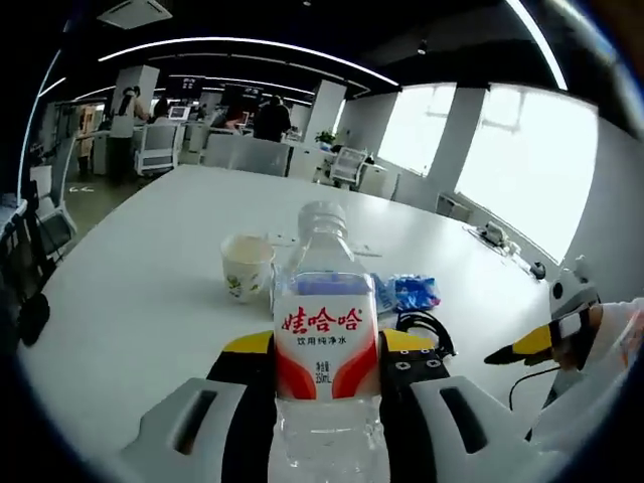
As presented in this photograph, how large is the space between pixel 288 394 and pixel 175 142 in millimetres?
2600

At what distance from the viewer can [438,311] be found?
0.388m

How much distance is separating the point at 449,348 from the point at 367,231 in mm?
440

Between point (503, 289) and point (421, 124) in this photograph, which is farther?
point (421, 124)

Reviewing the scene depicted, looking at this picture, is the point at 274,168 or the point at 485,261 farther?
the point at 274,168

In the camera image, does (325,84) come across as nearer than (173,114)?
No

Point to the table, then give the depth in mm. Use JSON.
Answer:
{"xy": [151, 272], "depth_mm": 256}

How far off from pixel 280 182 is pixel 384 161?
3.658m

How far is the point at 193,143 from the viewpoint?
3718 mm

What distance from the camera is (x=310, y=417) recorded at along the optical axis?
0.067 metres

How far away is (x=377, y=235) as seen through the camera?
65.3 cm

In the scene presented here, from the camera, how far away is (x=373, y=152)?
441.8 cm

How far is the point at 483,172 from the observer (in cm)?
205.4

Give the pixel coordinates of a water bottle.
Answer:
[327,342]

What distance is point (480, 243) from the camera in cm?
106.3

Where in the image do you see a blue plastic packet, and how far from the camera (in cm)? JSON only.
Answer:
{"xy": [408, 292], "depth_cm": 40.0}

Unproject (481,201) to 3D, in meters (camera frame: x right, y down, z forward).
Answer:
(1.887, -0.457, 2.094)

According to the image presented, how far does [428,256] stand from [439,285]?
16.2 cm

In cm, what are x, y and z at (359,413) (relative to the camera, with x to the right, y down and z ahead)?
(1.4, 7.6, 6.9)

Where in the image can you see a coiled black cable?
(424, 323)

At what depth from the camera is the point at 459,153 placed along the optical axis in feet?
7.704
